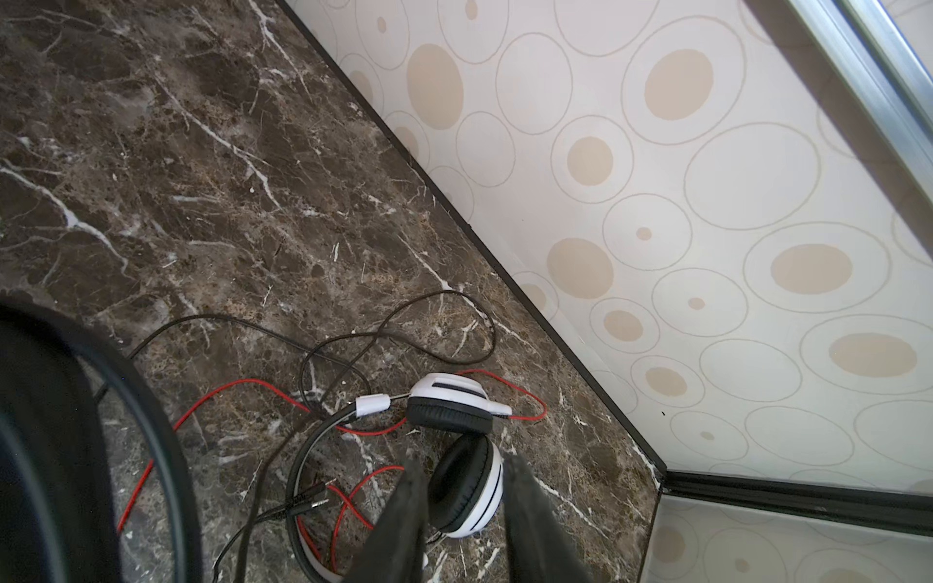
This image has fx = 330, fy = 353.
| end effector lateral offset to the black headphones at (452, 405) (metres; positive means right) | -0.01 |
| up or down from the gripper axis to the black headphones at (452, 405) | down |
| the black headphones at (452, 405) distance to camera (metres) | 0.34 |
